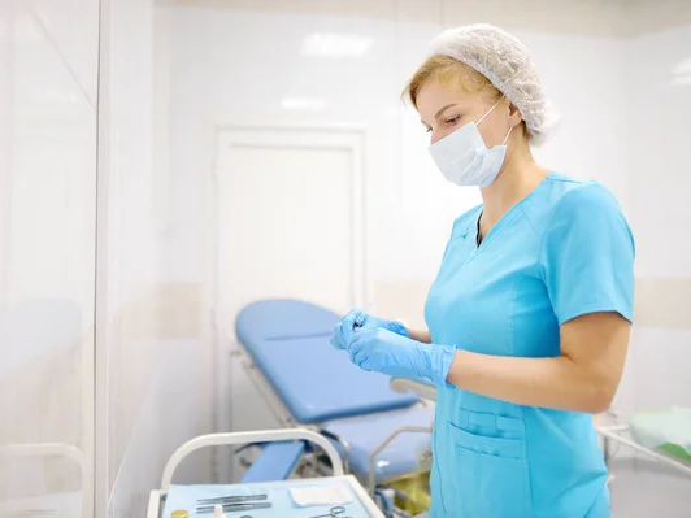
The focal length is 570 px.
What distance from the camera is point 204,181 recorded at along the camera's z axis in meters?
3.08

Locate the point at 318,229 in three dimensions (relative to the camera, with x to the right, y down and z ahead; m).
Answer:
(-0.16, -0.17, 3.27)

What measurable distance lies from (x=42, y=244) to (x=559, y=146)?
3373mm

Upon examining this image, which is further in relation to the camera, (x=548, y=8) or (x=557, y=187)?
(x=548, y=8)

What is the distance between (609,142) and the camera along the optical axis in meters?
3.61

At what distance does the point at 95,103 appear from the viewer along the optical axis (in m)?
1.18

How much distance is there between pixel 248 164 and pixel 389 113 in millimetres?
886

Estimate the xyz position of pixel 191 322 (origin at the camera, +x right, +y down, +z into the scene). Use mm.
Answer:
(-840, 347, 3065)

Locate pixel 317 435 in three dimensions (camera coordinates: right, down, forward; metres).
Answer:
(-0.08, 0.48, 1.55)

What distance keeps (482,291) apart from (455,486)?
38 cm

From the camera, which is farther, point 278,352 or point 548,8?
point 548,8

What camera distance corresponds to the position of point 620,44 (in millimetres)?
3645

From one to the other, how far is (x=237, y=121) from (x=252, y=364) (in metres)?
1.36

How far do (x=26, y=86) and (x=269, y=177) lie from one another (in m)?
2.54

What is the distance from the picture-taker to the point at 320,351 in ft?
8.58

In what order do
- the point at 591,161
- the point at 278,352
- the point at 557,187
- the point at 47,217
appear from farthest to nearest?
the point at 591,161, the point at 278,352, the point at 557,187, the point at 47,217

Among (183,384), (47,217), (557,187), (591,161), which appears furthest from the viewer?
(591,161)

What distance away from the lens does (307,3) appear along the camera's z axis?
10.6ft

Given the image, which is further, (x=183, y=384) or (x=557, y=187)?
(x=183, y=384)

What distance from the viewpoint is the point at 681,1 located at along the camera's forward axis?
2.71 metres

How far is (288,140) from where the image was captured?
10.5 ft

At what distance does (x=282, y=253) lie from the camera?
10.6ft

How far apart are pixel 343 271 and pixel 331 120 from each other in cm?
88
